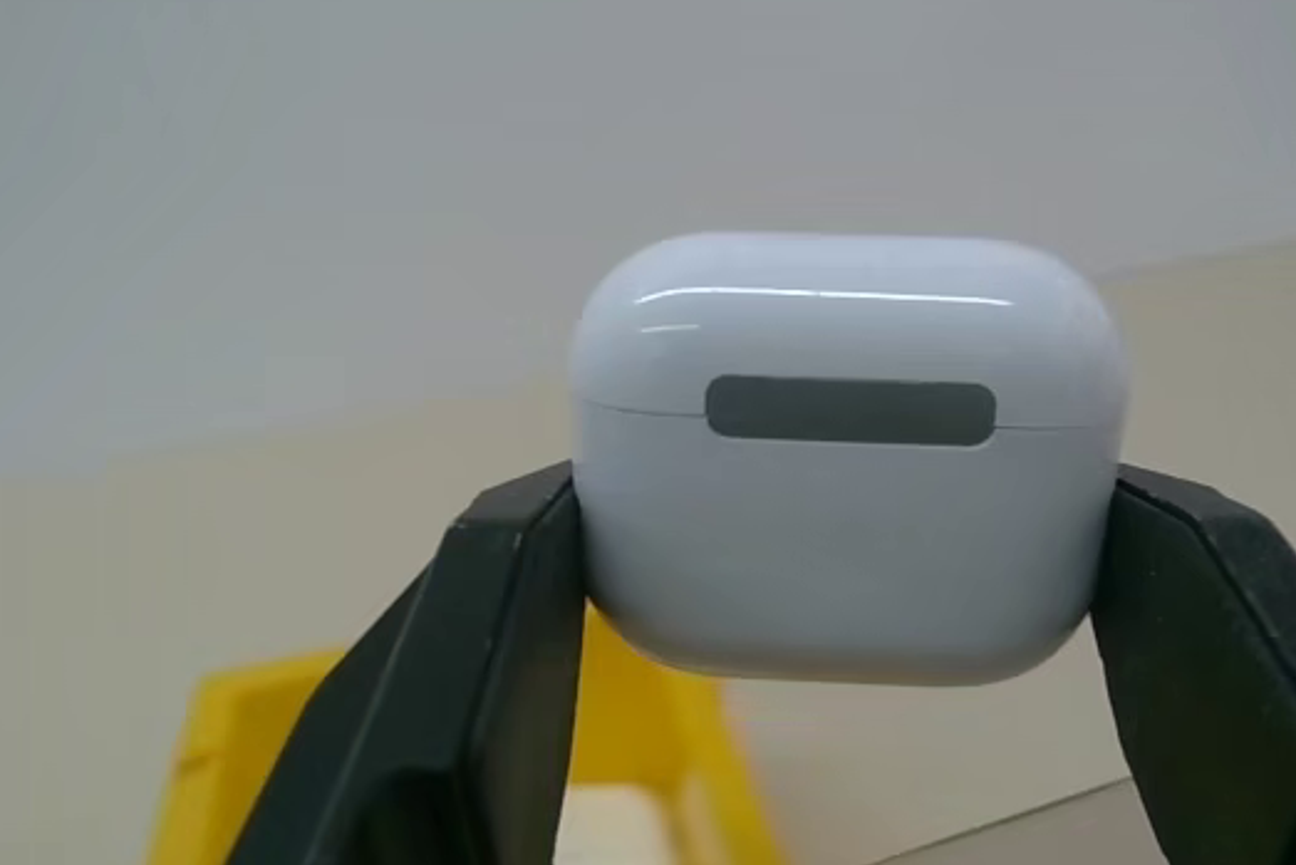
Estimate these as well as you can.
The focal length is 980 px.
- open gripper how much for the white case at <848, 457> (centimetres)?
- 4.8 cm wide.
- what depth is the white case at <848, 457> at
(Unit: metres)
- Somewhere near 0.084 m.
